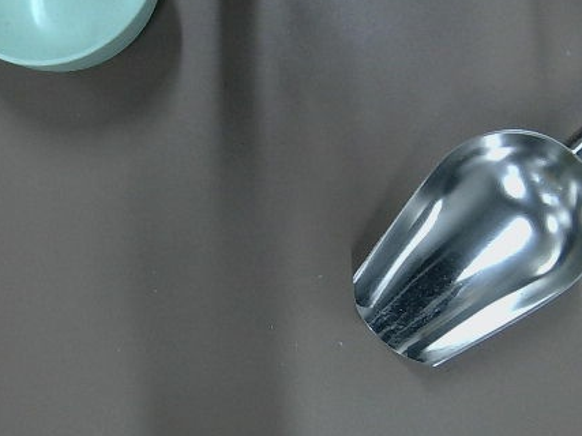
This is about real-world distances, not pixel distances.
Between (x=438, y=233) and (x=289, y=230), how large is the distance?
0.297ft

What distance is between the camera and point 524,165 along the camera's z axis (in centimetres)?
35.6

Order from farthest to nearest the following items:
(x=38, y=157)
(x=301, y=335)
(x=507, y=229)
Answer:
(x=38, y=157) → (x=301, y=335) → (x=507, y=229)

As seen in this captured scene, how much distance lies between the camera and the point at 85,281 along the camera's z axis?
40.1cm

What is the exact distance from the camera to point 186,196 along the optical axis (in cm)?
40.2

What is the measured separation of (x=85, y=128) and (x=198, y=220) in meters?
0.10

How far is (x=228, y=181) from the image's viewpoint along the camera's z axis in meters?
0.40

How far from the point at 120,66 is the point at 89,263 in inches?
5.14

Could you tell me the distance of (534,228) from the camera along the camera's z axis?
0.36 meters

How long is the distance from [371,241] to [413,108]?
87 millimetres

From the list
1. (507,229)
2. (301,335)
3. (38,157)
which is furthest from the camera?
(38,157)

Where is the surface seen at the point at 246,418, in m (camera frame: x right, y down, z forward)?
(-0.028, 0.124, 0.383)

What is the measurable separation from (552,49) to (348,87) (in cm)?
12.6

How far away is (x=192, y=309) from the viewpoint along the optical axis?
0.39m

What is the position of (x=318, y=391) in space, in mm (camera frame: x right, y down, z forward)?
(17, 106, 381)

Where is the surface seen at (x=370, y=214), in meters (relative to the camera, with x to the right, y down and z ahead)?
(0.049, -0.002, 0.391)

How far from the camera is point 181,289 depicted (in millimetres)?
395

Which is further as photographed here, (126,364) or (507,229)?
(126,364)

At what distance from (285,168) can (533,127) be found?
0.15 metres

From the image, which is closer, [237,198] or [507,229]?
[507,229]

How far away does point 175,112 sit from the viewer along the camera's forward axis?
1.341 ft

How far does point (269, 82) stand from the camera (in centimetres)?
40.6

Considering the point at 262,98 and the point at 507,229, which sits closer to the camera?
the point at 507,229
